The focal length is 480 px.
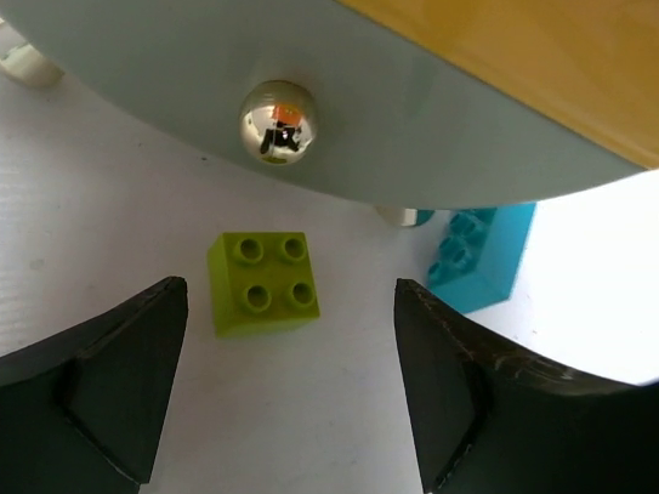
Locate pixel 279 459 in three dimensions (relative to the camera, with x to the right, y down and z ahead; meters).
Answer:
(-0.017, 0.070, 0.158)

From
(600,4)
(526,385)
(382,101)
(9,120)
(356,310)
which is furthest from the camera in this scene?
(356,310)

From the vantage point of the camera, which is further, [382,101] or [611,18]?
[382,101]

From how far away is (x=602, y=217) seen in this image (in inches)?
12.17

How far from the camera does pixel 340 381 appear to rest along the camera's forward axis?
0.18 metres

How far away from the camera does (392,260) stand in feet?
0.70

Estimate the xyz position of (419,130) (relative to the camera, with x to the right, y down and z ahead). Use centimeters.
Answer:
(2.6, -3.4, 13.9)

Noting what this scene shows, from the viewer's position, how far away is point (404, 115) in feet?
0.44

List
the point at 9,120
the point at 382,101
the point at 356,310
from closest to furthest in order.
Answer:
the point at 382,101, the point at 9,120, the point at 356,310

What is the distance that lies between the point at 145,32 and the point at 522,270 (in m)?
0.21

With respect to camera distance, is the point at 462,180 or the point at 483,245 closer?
the point at 462,180

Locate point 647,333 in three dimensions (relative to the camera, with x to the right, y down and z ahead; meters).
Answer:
(0.184, 0.050, 0.284)

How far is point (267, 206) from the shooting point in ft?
0.63

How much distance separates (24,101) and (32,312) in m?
0.08

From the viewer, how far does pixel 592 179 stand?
15.2 centimetres

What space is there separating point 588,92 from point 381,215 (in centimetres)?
10.7

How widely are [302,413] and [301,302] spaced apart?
0.04 m

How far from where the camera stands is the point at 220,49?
4.67 inches

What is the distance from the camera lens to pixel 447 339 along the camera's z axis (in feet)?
0.31

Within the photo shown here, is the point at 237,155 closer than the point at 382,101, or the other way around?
the point at 382,101

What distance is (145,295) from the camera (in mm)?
122

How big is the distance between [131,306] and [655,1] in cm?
13.7

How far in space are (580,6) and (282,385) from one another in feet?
0.46
